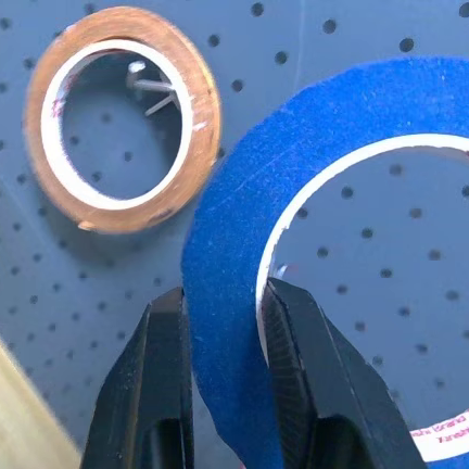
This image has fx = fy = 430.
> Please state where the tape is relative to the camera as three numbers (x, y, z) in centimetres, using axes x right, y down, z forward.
(-3.2, -10.4, 19.1)
